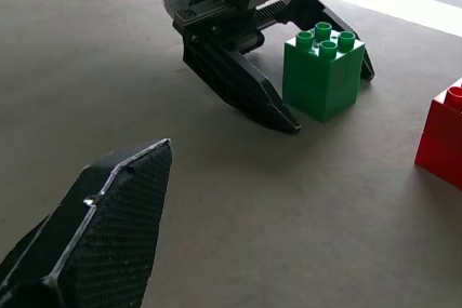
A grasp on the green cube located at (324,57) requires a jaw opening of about 0.04 metres.
